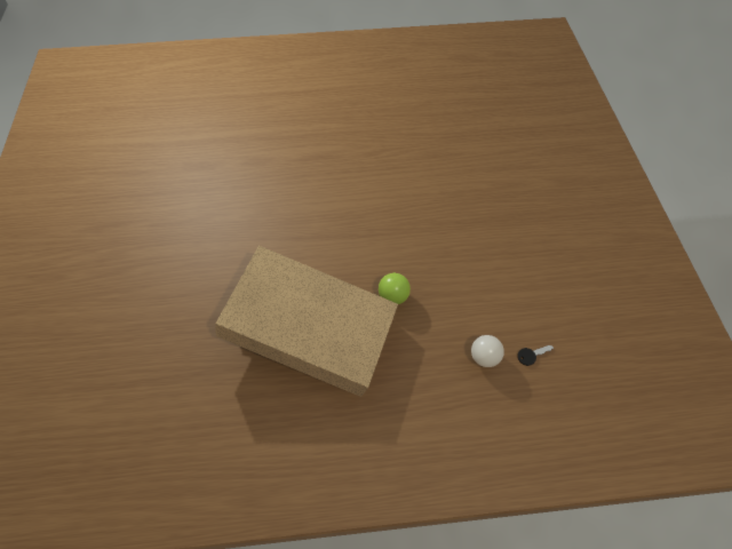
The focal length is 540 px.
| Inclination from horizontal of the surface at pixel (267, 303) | 13° |
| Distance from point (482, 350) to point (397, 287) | 5.2 inches |
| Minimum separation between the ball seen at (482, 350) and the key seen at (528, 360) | 1.0 inches |
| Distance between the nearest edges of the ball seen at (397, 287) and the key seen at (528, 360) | 6.2 inches |
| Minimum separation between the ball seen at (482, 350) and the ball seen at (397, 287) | 4.1 inches |
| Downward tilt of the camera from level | 57° |
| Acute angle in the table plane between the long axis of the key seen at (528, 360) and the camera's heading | 79° |
